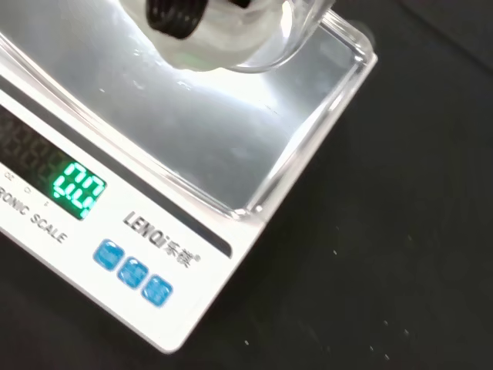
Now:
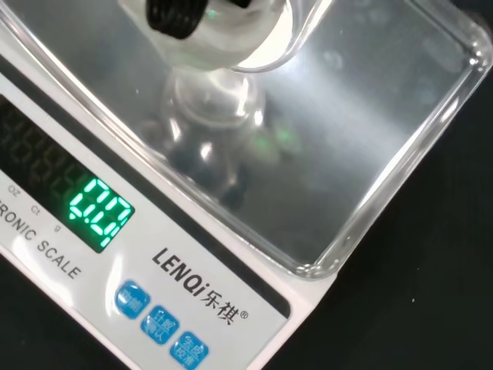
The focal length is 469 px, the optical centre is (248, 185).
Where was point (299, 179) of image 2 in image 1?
[231, 151]
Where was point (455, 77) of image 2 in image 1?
[345, 71]
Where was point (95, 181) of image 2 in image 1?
[73, 165]
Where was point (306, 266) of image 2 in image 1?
[237, 210]
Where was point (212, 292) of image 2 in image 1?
[172, 242]
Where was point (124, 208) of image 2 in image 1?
[97, 185]
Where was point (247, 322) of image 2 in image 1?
[200, 264]
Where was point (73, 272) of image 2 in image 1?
[61, 237]
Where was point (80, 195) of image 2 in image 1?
[61, 177]
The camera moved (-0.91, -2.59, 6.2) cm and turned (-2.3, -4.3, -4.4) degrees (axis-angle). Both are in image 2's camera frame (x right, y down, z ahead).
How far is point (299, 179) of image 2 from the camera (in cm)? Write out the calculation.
Same point in image 1: (231, 151)
Lens distortion: small
Corrected for the turn = (231, 151) rotated by (2.3, 4.3, 4.4) degrees = (270, 132)
Parallax in y = 132 − 179 = -47 px
Pixels from centre = 132 − 185 = -53 px
Depth = (focal length × move down − pixels from centre × move ahead) ÷ parallax = (469 × (-2.59) − (-53) × 6.2) ÷ (-47) = (-1214.71 − (-328.6)) ÷ (-47) = -886.11 ÷ (-47) = 18.9 cm
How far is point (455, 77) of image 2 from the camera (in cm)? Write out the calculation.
Same point in image 1: (345, 71)
Lens distortion: small
Corrected for the turn = (345, 71) rotated by (2.3, 4.3, 4.4) degrees = (393, 58)
Parallax in x = 393 − 455 = -62 px
Pixels from centre = 393 − 248 = 145 px
Depth = (focal length × move right − pixels from centre × move ahead) ÷ parallax = (469 × (-0.91) − 145 × 6.2) ÷ (-62) = (-426.79 − 899) ÷ (-62) = -1325.79 ÷ (-62) = 21.4 cm
